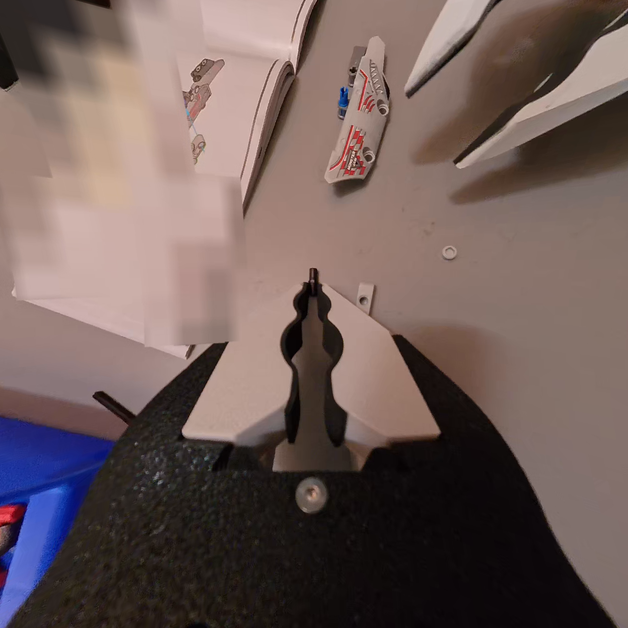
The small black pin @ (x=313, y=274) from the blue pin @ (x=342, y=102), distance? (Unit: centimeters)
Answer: 10.7cm
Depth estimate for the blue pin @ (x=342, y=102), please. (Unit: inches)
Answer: 6.2in
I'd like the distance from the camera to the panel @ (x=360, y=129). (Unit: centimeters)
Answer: 15.1cm
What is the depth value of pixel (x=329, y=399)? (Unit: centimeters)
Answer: 7.6cm
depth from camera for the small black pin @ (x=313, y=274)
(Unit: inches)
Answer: 6.0in
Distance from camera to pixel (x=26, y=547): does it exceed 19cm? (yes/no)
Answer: no
